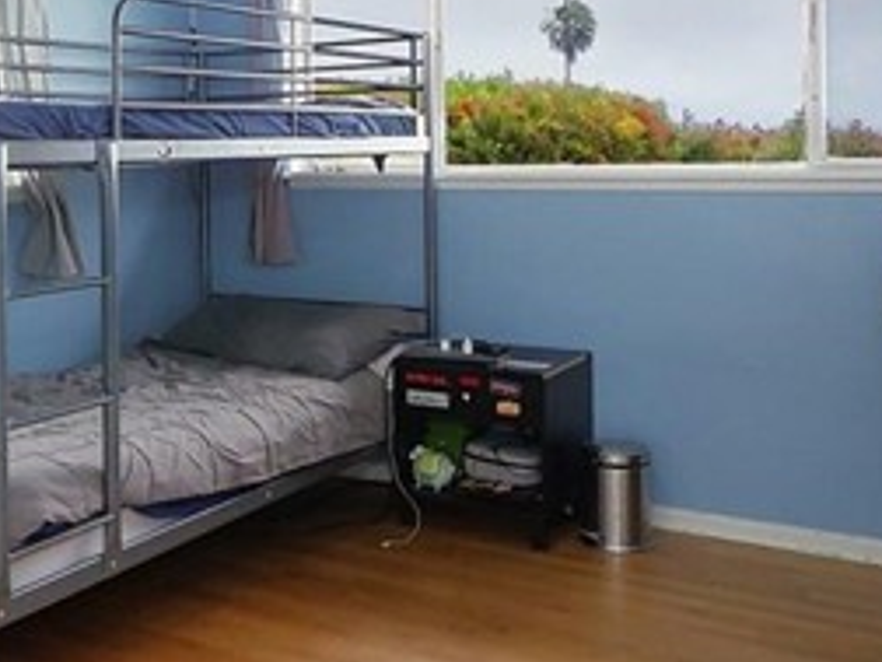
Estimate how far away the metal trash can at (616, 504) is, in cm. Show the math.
Endpoints: (623, 441), (614, 553)
True span ≈ 36.1 cm
Span in pixels = √((623 - 614)² + (553 - 441)²) = 112 px
Focal length ≈ 1120 px
Depth = focal length · true span / span in pixels = 1120 · 36.1 / 112 = 361.0 cm
